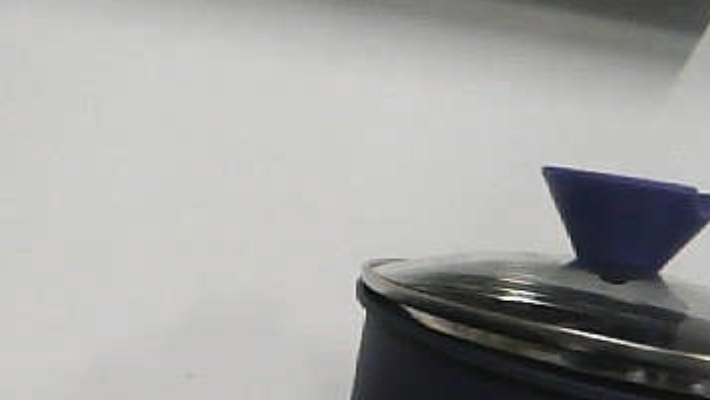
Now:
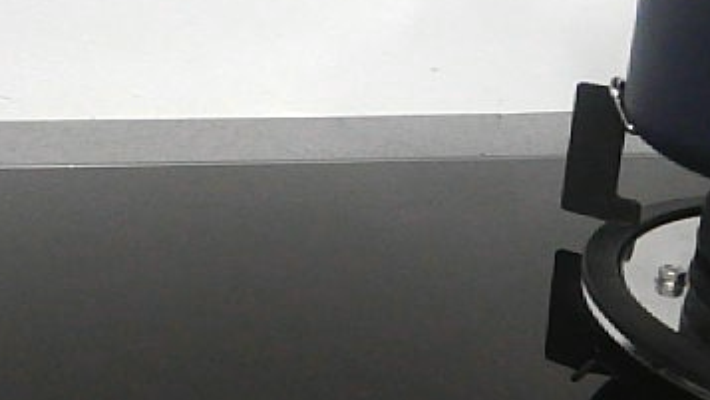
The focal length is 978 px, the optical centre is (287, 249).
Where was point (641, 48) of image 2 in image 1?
out of view
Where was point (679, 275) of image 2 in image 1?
out of view
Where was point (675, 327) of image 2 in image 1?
out of view
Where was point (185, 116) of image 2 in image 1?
out of view
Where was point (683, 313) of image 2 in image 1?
out of view
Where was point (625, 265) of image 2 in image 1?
out of view
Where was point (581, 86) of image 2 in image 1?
out of view
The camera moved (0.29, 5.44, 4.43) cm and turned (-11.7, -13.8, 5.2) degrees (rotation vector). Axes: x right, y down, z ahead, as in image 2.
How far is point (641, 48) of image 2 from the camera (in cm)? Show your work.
Same point in image 1: out of view, so can't triangulate
Depth by eye ≈ 29.9 cm
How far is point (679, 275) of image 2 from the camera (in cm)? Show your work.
Same point in image 1: out of view, so can't triangulate
Depth by eye ≈ 33.0 cm
